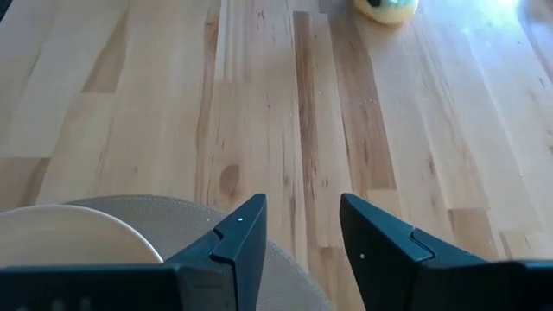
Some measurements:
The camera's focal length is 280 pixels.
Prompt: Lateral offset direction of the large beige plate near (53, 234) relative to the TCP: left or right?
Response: left

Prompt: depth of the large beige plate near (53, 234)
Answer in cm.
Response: 19.3 cm

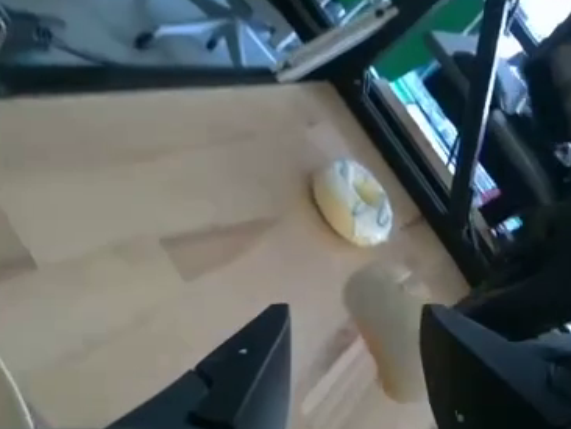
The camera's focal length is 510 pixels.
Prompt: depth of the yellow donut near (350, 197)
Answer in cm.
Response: 41.0 cm

